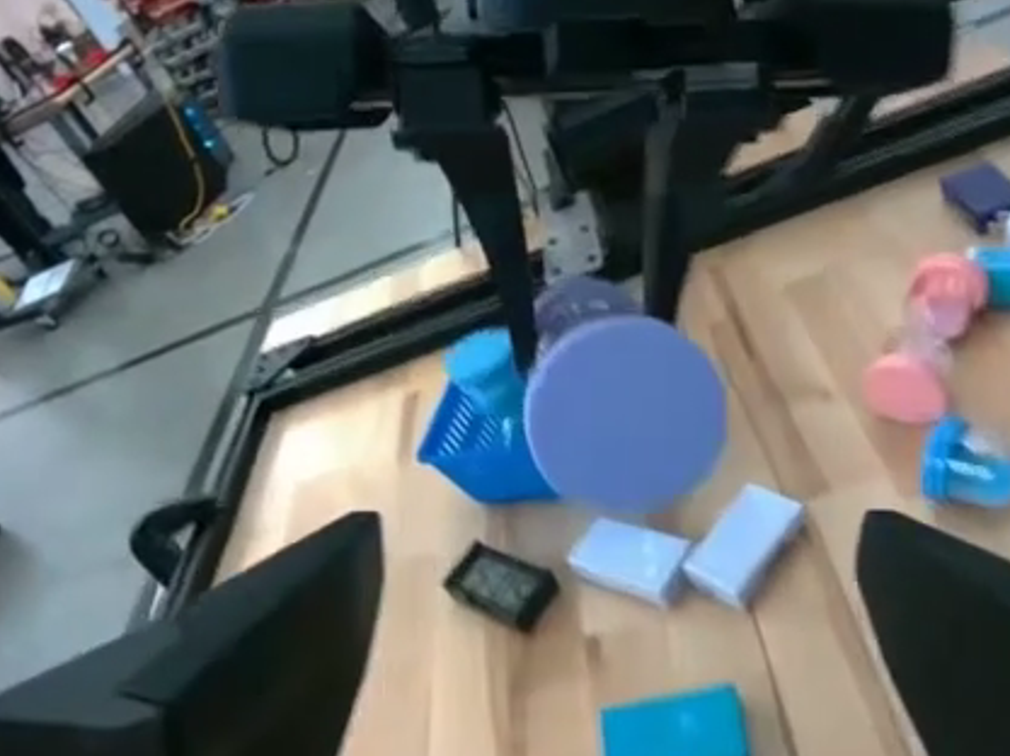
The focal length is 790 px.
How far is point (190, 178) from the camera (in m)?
4.110
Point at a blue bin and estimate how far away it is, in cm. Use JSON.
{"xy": [475, 447], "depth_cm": 51.1}
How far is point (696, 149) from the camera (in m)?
0.209
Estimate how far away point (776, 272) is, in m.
0.576
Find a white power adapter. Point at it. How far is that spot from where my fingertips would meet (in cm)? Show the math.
Where the fingertips would meet: pixel (627, 541), depth ≈ 11.0 cm
White power adapter: pixel (759, 522), depth ≈ 40.2 cm
Ahead = object depth - fingertip depth = 40.2 - 11.0 = 29.2 cm
Right of the fingertips ≈ 9.5 cm
Down from the fingertips ≈ 4.1 cm
Total distance = √(ahead² + right² + down²) = √(29.2² + 9.5² + 4.1²) = 31.0 cm
